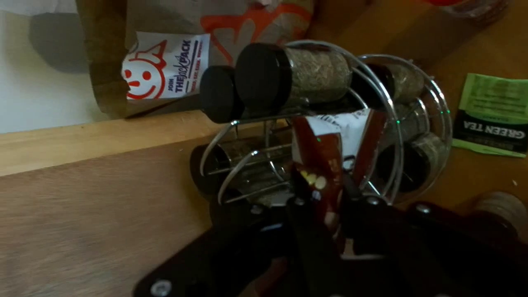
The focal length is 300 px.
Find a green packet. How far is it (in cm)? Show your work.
Pixel: (490, 128)
Edge pixels: (488, 153), (497, 77)
Apparent span = sqrt((497 - 488)^2 + (153 - 77)^2) = 77 px
Physical span: about 7.6 cm
Depth = focal length * physical span / apparent span = 300 * 7.6 / 77 = 29.6 cm
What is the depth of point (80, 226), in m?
0.251
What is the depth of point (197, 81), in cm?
33.7
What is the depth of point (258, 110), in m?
0.213
